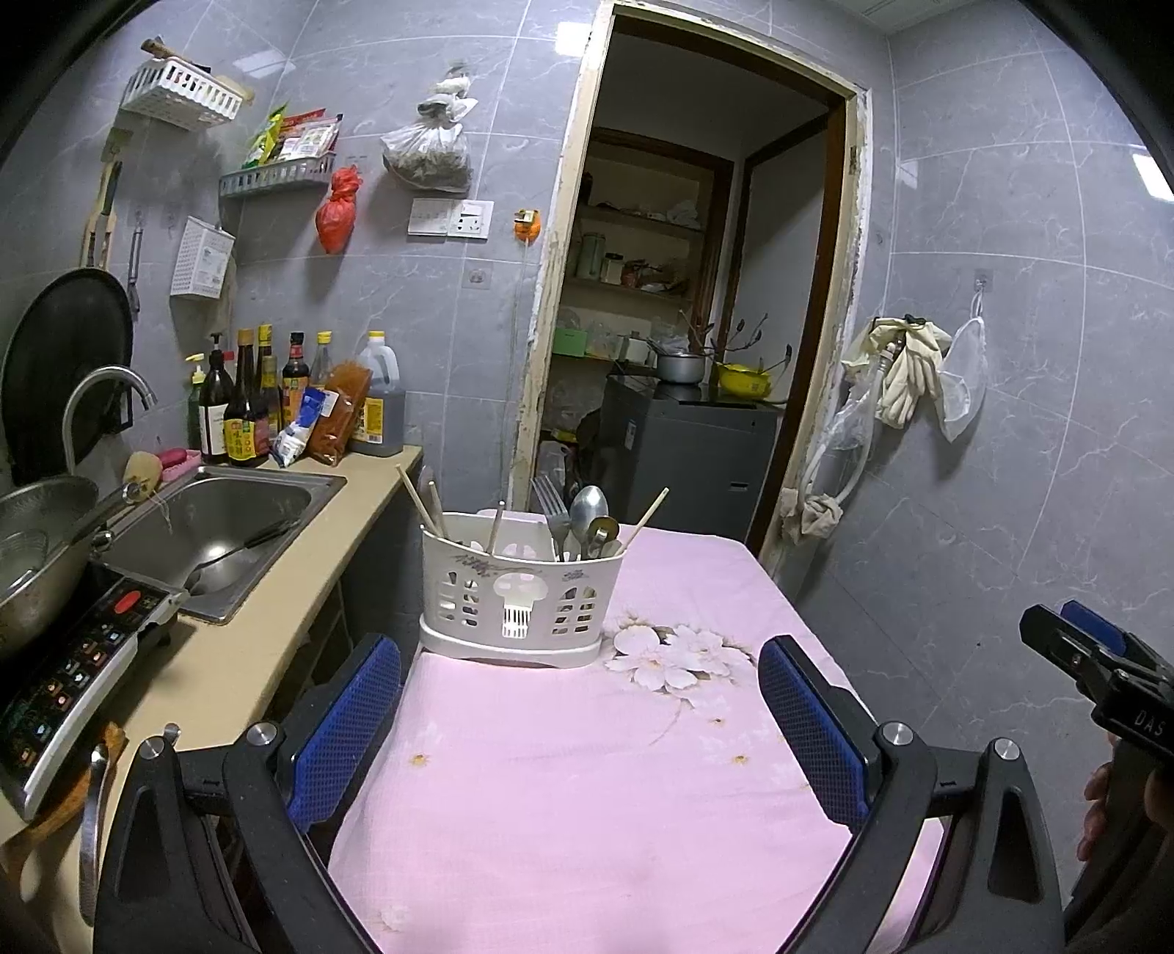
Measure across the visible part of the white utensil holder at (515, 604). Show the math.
Actual size ≈ 17.3 cm
Edge pixels: (424, 581), (609, 598)
Size in the image = sqrt((609 - 424)^2 + (598 - 581)^2) = 186 px
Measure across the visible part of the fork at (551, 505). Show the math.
Actual size ≈ 7.0 cm
Edge pixels: (542, 475), (564, 543)
Size in the image = sqrt((564 - 542)^2 + (543 - 475)^2) = 71 px
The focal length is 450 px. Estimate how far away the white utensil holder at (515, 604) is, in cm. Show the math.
Distance from the camera = focal length * actual size / size in the image = 450 * 17.3 / 186 = 41.9 cm
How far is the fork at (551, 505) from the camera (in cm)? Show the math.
Distance from the camera = focal length * actual size / size in the image = 450 * 7.0 / 71 = 44.4 cm
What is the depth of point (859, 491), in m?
0.995
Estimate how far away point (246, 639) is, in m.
0.349
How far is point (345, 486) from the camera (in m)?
0.705
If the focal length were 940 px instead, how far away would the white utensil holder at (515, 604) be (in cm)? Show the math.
Distance from the camera = focal length * actual size / size in the image = 940 * 17.3 / 186 = 87.4 cm
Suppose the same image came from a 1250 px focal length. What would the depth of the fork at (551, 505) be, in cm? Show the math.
Distance from the camera = focal length * actual size / size in the image = 1250 * 7.0 / 71 = 123.2 cm
